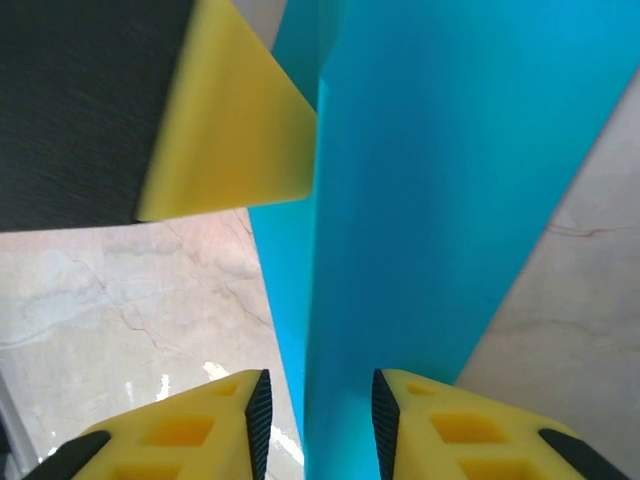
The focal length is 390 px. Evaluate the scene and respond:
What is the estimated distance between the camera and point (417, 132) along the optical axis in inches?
3.69

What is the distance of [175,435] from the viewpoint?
7.1 centimetres

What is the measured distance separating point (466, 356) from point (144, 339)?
0.140 metres

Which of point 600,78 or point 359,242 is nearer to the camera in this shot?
point 600,78

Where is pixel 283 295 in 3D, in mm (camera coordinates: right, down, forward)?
(-10, 17, 123)

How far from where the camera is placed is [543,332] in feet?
0.265

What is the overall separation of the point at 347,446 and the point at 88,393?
6.59 inches

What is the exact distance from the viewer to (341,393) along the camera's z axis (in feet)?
0.356

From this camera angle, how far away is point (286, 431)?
0.408ft

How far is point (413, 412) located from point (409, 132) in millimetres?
62

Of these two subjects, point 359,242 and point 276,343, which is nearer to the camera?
point 359,242

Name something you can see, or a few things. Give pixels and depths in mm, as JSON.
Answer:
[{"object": "paper", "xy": [450, 180], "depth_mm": 90}]

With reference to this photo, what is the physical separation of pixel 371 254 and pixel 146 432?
6.3 cm

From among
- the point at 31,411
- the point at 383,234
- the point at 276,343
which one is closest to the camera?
the point at 383,234

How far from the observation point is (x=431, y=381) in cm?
8.0

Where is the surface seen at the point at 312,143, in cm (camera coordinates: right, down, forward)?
(-0.1, -2.1, 8.3)

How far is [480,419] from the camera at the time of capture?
6.8cm

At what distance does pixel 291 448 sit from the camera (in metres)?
0.124
